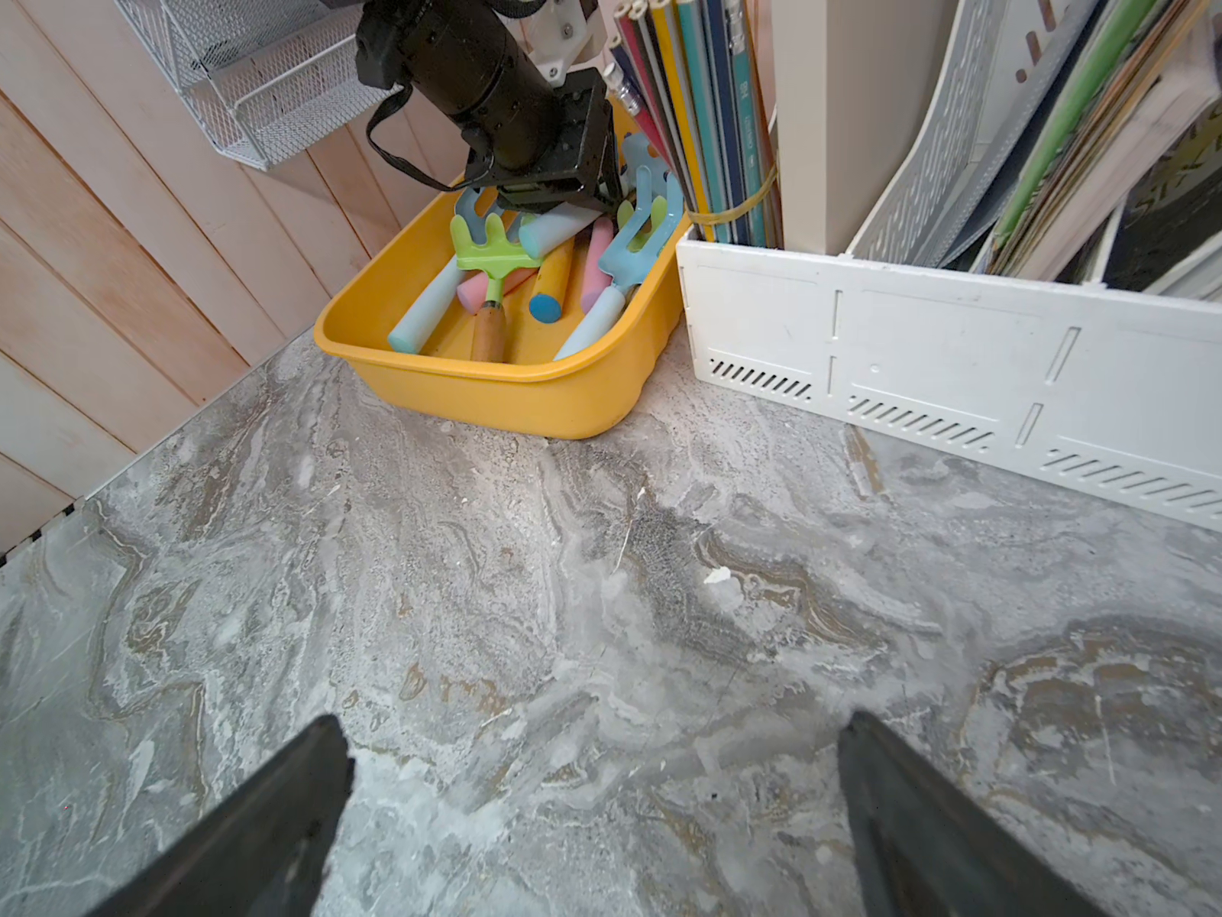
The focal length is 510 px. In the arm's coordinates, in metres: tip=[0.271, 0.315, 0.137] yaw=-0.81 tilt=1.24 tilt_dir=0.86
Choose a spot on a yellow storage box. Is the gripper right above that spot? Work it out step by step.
Yellow storage box: at (496, 389)
Spot straight below the gripper: (700, 860)
Gap right in the image ~ -0.083 m
Gap up in the image ~ 0.202 m
Image right, in the arm's axes = (cos(yaw), sin(yaw)) = (cos(-0.81), sin(-0.81)) = (0.689, -0.724)
Image up, in the arm's axes = (-sin(yaw), cos(yaw)) = (0.724, 0.689)
Move = gap right * image right + gap up * image up = -0.083 * (0.689, -0.724) + 0.202 * (0.724, 0.689) = (0.089, 0.199) m
Goal = tip + move = (0.271, 0.315) + (0.089, 0.199) = (0.360, 0.514) m
Distance to move = sqrt(0.089**2 + 0.199**2) = 0.218 m
Lined up (within 0.02 m)? 0.218 >= 0.02, so no
